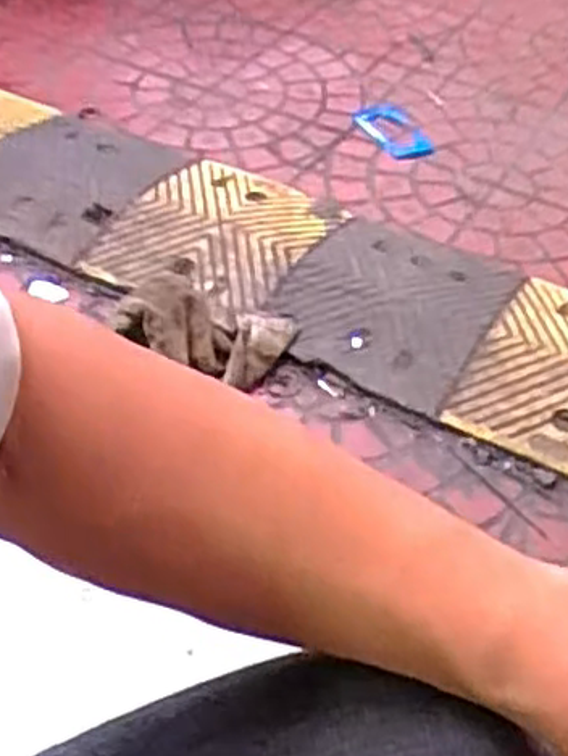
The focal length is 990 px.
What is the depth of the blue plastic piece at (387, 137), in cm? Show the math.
Edges: (367, 105), (420, 158)
True span ≈ 11.7 cm
Span in the image = √((420 − 367)² + (158 − 105)²) = 75 px
Depth = focal length × true span / span in the image = 990 × 11.7 / 75 = 154.4 cm
